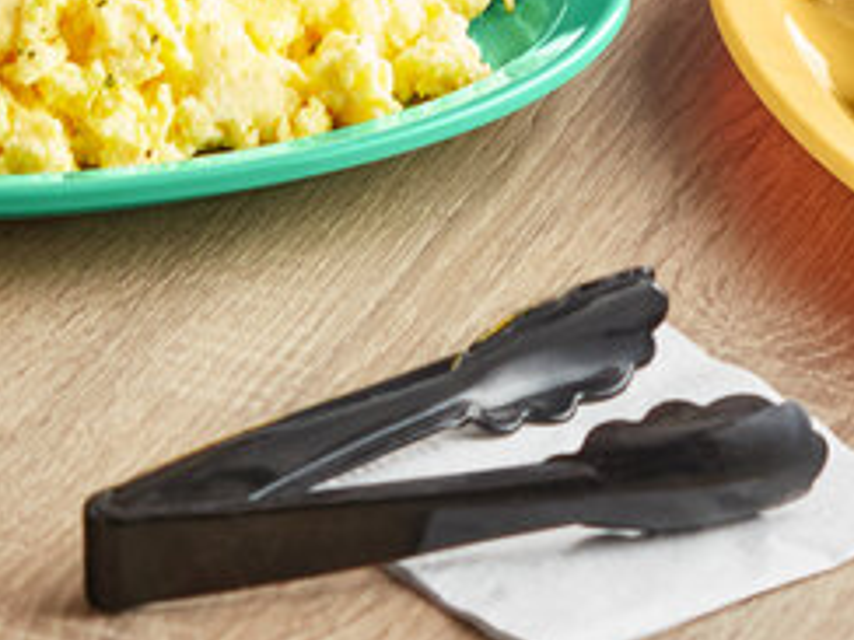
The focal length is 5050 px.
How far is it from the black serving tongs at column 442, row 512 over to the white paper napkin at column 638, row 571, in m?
0.05 meters
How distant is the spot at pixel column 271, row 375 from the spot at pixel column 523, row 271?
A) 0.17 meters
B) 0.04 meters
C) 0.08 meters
C) 0.08 meters
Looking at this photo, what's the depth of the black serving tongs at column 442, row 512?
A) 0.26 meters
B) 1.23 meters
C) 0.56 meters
B) 1.23 meters
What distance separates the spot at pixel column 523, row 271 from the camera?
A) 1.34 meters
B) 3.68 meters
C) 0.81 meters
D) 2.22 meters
A) 1.34 meters
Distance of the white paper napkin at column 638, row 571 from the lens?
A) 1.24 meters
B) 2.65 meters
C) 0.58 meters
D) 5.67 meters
A) 1.24 meters
